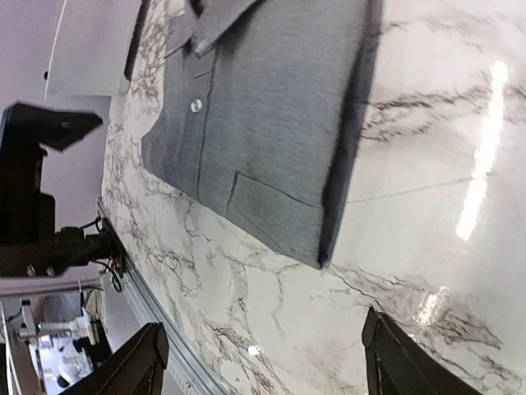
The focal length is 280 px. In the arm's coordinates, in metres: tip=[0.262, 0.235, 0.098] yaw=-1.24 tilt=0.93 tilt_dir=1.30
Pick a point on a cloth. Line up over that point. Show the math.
Cloth: at (247, 136)
Going straight down, the gripper lands at: (368, 284)
Gap right in the picture ≈ -0.076 m
Gap up in the picture ≈ 0.095 m
Picture right, in the arm's axes = (cos(yaw), sin(yaw)) = (cos(-1.24), sin(-1.24)) = (0.325, -0.946)
Picture up, in the arm's axes = (-sin(yaw), cos(yaw)) = (0.946, 0.325)
Move = gap right × picture right + gap up × picture up = -0.076 × (0.325, -0.946) + 0.095 × (0.946, 0.325) = (0.065, 0.103) m
New position = tip + move = (0.262, 0.235) + (0.065, 0.103) = (0.327, 0.338) m
Length of the move = √(0.065² + 0.103²) = 0.122 m
Lined up already (within 0.02 m)? 0.122 ≥ 0.02, so no
